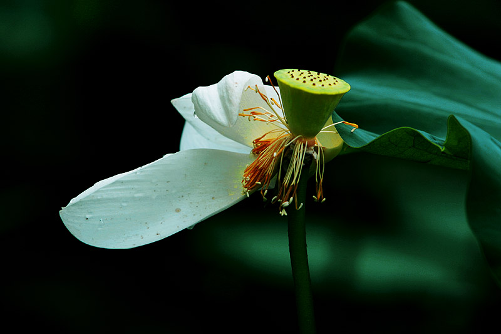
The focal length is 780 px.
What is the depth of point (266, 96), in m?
0.43
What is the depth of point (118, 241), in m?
0.41
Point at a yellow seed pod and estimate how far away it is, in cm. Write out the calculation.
Pixel: (309, 99)
Opposite edges: (305, 138), (311, 71)
Size in the image = sqrt((311 - 305)**2 + (138 - 71)**2) = 67 px
Physical size ~ 3.5 cm
Depth = focal length * physical size / size in the image = 780 * 3.5 / 67 = 40.7 cm
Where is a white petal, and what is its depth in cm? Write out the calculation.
Pixel: (157, 198)
Opposite edges: (69, 228), (251, 160)
Size in the image = sqrt((251 - 69)**2 + (228 - 160)**2) = 194 px
Physical size ~ 10.4 cm
Depth = focal length * physical size / size in the image = 780 * 10.4 / 194 = 41.8 cm
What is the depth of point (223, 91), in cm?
40.0
